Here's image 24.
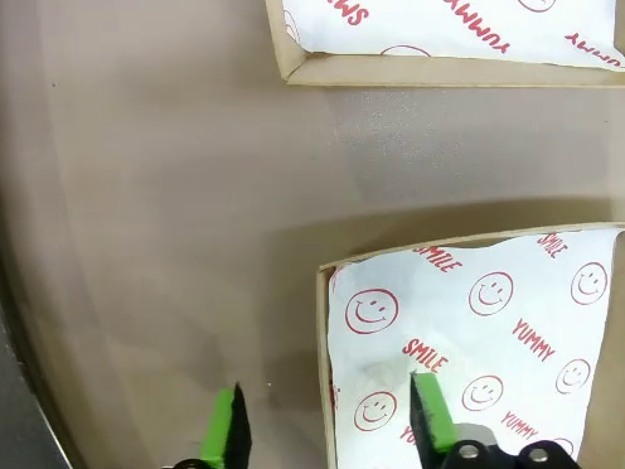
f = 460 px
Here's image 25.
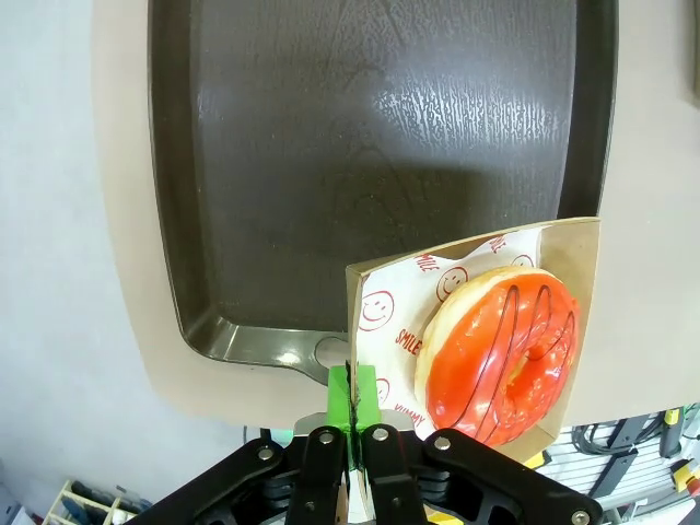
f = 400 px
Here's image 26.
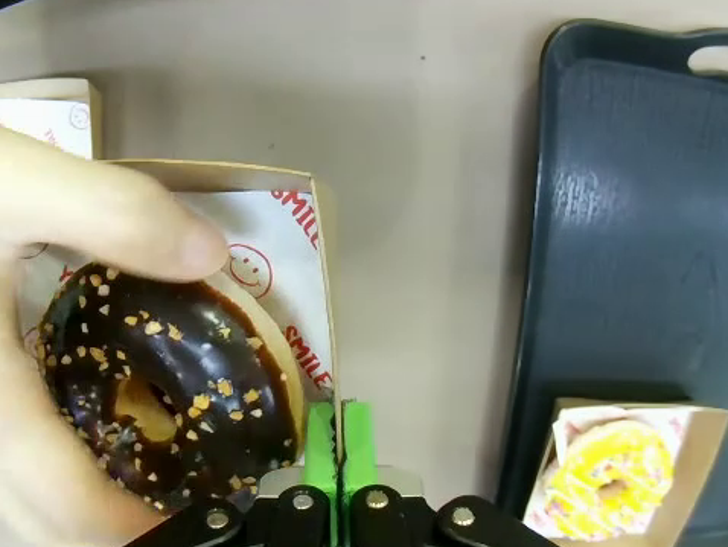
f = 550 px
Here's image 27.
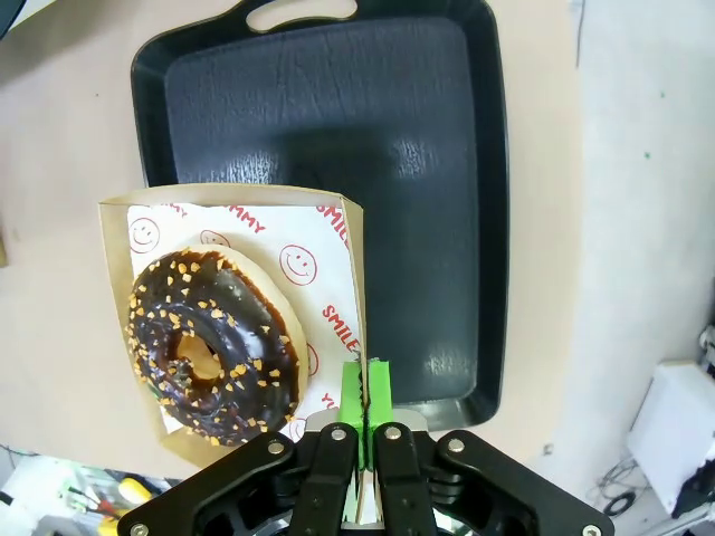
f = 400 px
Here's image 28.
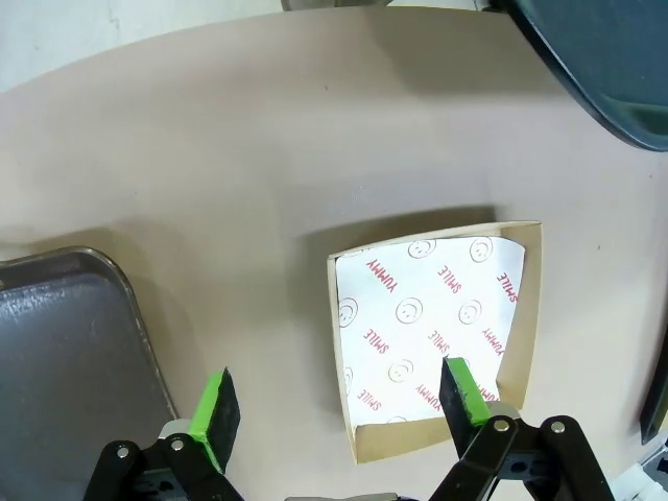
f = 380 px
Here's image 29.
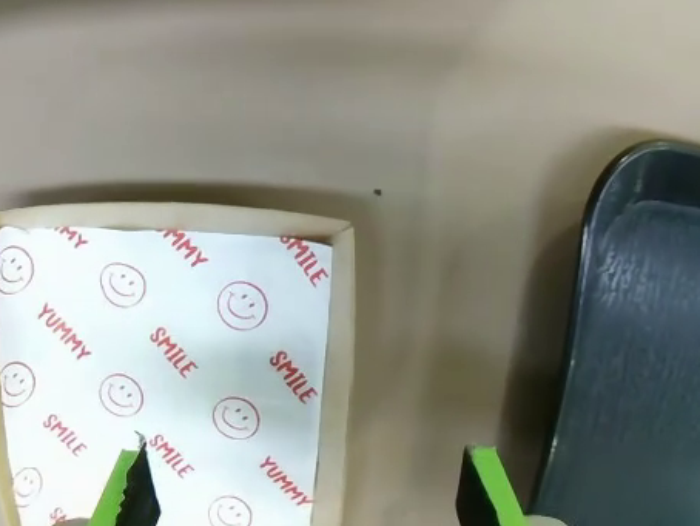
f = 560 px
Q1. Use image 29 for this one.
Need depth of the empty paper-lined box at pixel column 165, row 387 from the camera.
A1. 19.4 cm

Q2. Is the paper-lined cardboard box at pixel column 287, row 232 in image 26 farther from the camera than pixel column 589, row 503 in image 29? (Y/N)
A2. N

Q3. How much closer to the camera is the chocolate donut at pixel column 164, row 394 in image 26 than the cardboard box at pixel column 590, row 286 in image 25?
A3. 3.7 cm

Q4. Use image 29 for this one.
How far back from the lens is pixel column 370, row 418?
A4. 19.9 cm

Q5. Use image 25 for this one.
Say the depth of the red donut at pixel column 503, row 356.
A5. 15.5 cm

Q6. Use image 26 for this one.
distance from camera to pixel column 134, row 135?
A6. 31.3 cm

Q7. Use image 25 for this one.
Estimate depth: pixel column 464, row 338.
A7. 14.8 cm

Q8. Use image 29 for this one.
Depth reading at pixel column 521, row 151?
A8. 18.1 cm

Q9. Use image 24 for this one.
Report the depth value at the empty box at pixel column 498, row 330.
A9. 16.2 cm

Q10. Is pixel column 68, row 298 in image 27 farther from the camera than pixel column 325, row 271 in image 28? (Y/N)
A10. Y

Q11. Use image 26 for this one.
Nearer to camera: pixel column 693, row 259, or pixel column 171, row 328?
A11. Pixel column 171, row 328

